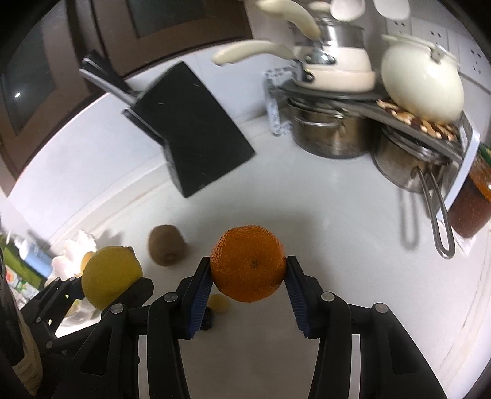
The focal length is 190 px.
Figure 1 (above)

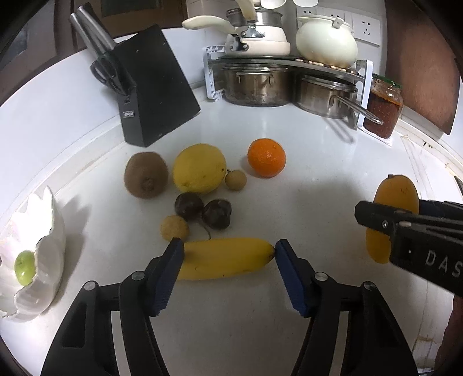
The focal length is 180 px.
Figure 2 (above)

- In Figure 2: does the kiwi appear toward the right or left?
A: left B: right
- A
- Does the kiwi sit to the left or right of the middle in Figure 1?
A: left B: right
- A
